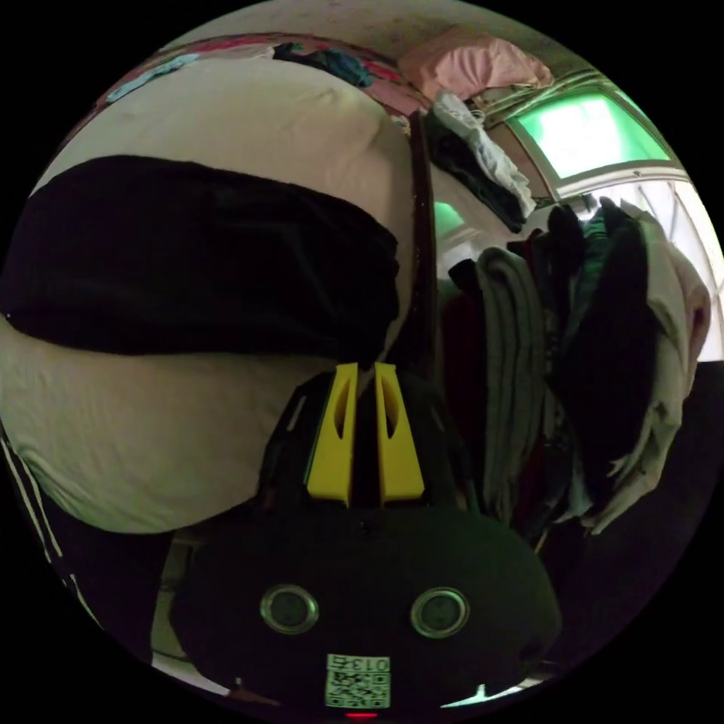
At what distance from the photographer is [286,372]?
0.809ft

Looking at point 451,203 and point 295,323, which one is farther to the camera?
point 451,203

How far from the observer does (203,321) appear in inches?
7.37

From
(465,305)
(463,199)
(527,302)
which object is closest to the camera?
(527,302)

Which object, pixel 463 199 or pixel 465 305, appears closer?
pixel 465 305

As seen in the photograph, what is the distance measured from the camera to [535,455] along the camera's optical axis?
215 millimetres

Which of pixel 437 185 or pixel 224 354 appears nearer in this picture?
pixel 224 354

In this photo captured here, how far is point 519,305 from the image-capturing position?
0.622 feet

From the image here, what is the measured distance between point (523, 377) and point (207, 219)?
16.84 inches

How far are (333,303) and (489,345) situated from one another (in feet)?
0.64

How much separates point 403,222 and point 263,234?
0.807 ft

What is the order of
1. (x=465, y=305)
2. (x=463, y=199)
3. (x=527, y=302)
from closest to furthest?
(x=527, y=302) < (x=465, y=305) < (x=463, y=199)

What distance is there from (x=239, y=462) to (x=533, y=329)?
1.233 ft

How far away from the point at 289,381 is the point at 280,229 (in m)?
0.19

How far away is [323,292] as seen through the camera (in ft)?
0.78

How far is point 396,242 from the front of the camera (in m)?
0.29

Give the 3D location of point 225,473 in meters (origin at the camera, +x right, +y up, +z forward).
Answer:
(-0.171, -0.128, 0.207)

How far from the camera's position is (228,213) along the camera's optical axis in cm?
18.8

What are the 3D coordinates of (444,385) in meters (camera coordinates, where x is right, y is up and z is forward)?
(0.114, -0.024, 0.287)

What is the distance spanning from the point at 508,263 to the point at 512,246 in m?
0.09

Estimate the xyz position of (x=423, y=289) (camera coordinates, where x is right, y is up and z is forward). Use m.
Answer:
(0.089, 0.120, 0.299)

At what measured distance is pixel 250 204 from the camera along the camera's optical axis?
19.6 centimetres

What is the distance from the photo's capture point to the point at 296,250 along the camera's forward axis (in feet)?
0.72
